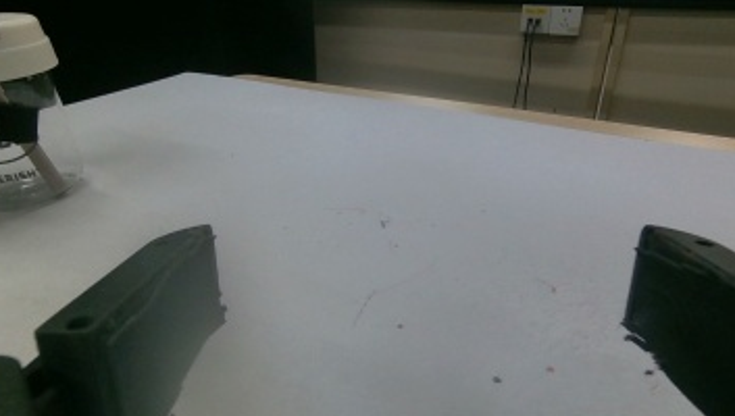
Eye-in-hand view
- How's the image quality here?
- Dim, soft and slightly blurry.
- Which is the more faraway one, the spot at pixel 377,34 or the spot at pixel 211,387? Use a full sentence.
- From the camera's viewpoint, the farther of the spot at pixel 377,34 and the spot at pixel 211,387 is the spot at pixel 377,34.
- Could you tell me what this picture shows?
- Two dark gripper fingers are spread apart over a mostly bare white tabletop, with a clear container with a pale lid at the left edge and a wall socket in the background.
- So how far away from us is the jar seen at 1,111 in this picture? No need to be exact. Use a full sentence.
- The photo places the jar seen at 1,111 at a depth of 276 millimeters.
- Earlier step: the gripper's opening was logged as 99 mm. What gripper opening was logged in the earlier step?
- The gripper's opening was logged as 99 mm.
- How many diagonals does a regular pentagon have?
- A regular pentagon has five diagonals.
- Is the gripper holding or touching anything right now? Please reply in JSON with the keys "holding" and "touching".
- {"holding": null, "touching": null}
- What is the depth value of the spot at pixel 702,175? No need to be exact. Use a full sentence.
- The range from the camera to the spot at pixel 702,175 is 314 millimeters.
